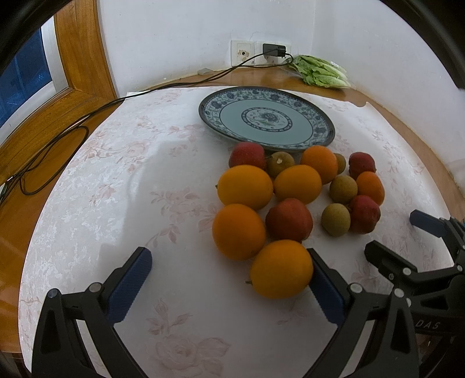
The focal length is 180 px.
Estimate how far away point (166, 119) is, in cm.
22.1
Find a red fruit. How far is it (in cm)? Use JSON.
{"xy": [365, 213], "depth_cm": 10.3}
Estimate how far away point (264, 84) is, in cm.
33.3
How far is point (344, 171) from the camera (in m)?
0.161
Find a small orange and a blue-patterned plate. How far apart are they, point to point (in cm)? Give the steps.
Small orange: pixel (239, 234), depth ≈ 9.5 cm
Blue-patterned plate: pixel (278, 120), depth ≈ 21.1 cm
Gap across the image ≈ 13.7 cm
Depth gap = 21.1 - 9.5 = 11.6 cm
Total distance = sqrt(gap across the image^2 + depth gap^2) = sqrt(13.7^2 + 11.6^2) = 18.0 cm
